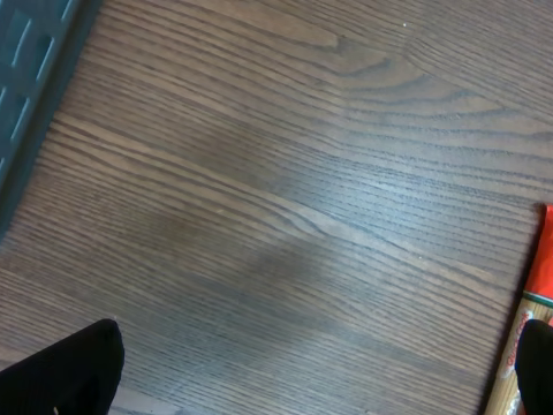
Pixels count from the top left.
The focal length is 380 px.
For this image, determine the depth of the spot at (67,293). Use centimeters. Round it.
27 centimeters

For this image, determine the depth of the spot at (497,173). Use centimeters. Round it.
26 centimeters

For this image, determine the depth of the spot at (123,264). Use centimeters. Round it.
27 centimeters

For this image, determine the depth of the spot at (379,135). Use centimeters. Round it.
26 centimeters

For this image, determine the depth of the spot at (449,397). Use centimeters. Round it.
26 centimeters

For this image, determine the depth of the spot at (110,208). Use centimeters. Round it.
27 centimeters

